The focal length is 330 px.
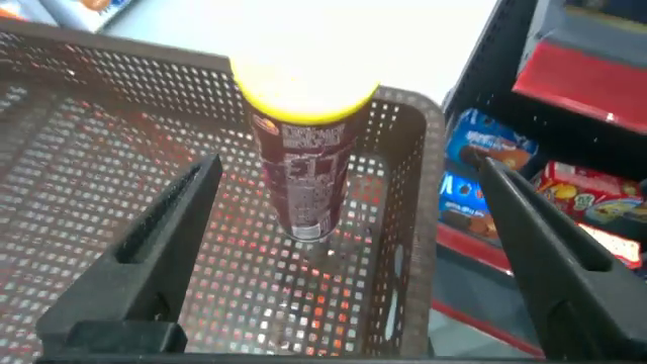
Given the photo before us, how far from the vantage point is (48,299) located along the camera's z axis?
0.994 ft

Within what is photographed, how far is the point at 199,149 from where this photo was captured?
0.37 m
